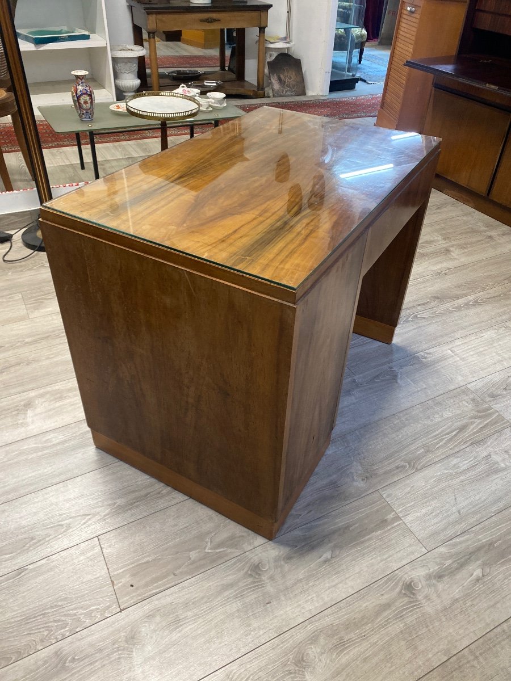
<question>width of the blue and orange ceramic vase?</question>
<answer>approx. 0.3 ft</answer>
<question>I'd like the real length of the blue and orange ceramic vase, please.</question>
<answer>approx. 0.7 ft</answer>
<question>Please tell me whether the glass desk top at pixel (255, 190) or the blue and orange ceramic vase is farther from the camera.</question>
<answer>the blue and orange ceramic vase</answer>
